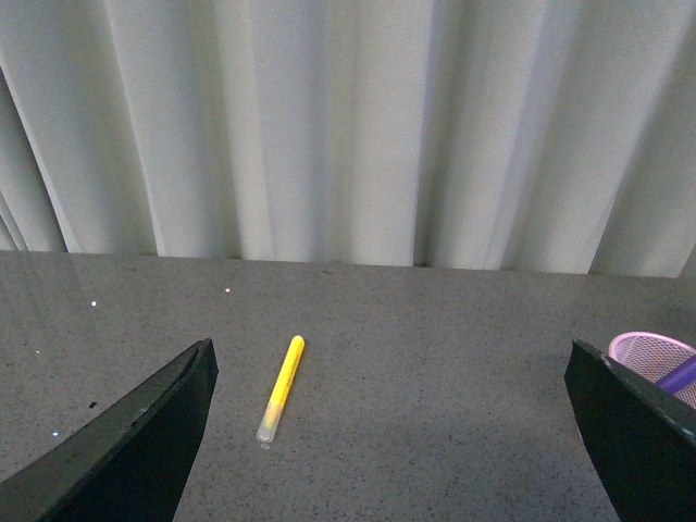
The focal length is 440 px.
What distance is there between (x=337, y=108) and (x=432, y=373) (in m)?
0.353

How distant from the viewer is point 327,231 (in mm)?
674

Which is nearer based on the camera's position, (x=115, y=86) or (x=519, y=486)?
(x=519, y=486)

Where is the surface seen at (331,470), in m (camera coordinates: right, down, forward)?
(-0.014, 0.172, 0.367)

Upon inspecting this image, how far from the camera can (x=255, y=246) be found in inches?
26.03

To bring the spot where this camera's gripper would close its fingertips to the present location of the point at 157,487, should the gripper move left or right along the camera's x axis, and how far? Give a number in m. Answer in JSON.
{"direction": "left", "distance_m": 0.043}

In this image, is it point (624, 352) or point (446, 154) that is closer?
point (624, 352)

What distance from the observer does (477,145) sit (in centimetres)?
56.9

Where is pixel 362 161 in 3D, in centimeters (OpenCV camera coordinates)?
(2.0, -14.3, 58.8)

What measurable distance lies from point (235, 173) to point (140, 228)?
0.657 ft

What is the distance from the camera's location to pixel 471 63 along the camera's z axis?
530 millimetres

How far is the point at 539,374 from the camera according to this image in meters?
0.477

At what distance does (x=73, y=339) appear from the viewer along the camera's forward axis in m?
0.497

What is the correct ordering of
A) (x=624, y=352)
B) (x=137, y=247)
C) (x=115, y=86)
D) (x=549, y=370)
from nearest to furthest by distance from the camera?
(x=624, y=352) < (x=549, y=370) < (x=115, y=86) < (x=137, y=247)

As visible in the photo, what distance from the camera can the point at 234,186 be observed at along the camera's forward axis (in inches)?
24.41

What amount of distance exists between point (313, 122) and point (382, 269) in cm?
23.7

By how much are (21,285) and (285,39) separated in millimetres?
481

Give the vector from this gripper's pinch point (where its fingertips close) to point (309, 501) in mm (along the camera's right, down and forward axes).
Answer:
(-39, 164, 240)

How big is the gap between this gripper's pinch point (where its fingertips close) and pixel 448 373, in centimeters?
39.6

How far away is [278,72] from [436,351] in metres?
0.379

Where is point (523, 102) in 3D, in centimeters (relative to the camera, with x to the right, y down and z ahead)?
(21.6, -20.2, 52.9)

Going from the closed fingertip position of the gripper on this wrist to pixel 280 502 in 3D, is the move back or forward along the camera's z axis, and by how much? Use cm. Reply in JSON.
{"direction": "forward", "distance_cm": 23.8}

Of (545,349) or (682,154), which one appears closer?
(545,349)

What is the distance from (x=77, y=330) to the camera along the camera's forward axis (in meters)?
0.512

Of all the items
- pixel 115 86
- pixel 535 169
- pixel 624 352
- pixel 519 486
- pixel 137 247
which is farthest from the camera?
pixel 137 247

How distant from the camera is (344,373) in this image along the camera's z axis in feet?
1.532

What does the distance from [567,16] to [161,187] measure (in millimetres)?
556
